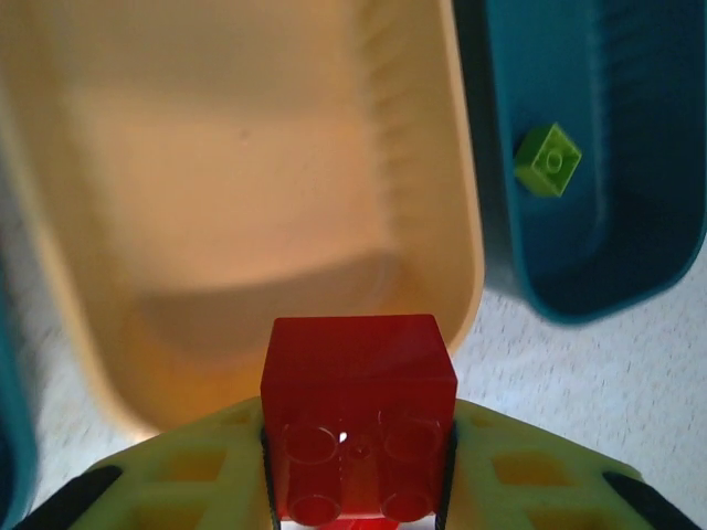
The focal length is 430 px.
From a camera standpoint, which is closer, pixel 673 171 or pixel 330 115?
pixel 330 115

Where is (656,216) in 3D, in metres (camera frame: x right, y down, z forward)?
(0.199, -0.031, 0.280)

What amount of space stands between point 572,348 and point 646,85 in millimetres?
189

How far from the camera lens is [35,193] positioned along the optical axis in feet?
0.410

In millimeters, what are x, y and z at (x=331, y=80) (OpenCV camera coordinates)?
(-11, -95, 222)

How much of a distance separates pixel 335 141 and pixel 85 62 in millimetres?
115

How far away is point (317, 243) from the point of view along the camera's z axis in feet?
0.751

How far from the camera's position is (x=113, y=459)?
0.064m

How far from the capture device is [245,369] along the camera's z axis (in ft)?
0.700

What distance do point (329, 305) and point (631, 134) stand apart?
234mm

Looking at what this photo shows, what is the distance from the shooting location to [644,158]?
0.282 meters

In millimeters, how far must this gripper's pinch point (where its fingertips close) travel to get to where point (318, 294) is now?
142

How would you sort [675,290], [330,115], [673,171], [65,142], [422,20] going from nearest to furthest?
[65,142] < [422,20] < [330,115] < [673,171] < [675,290]

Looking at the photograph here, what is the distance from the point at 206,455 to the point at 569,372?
32.8 cm

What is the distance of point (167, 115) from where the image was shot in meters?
0.192

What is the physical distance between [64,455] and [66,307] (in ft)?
0.349

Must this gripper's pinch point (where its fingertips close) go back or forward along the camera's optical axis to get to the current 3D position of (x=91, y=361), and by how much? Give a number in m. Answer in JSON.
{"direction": "forward", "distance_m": 0.043}

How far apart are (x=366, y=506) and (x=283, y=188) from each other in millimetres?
169

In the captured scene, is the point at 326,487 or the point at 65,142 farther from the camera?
the point at 65,142

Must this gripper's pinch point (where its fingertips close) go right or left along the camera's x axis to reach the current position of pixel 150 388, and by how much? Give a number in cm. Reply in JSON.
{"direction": "left", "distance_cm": 8.2}

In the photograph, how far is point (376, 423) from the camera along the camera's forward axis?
0.229 feet

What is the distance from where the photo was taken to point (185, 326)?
0.205 meters

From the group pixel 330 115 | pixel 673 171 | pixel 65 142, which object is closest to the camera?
pixel 65 142

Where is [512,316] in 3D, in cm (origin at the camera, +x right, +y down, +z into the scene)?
(11.0, 3.6, 29.7)

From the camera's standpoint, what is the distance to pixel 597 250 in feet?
1.016

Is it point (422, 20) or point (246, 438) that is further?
point (422, 20)

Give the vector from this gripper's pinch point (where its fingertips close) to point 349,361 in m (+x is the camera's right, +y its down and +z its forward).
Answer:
(-0.002, -0.018, -0.021)
